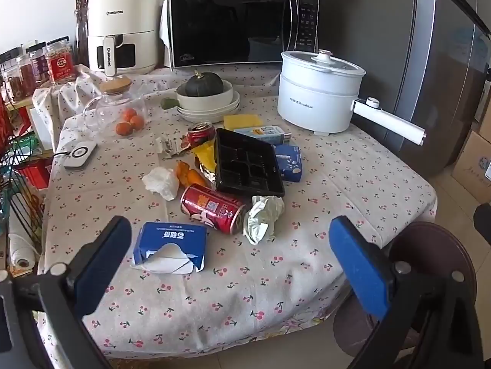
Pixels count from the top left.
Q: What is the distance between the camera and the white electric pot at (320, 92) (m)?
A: 0.508 metres
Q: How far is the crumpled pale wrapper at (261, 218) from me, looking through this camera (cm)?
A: 29.2 centimetres
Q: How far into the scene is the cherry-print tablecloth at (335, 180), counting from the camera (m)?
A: 0.420 metres
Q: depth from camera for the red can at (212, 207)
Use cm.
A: 31.3 centimetres
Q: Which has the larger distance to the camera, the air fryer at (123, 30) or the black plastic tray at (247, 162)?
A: the air fryer
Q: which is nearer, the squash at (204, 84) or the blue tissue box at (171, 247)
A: the blue tissue box
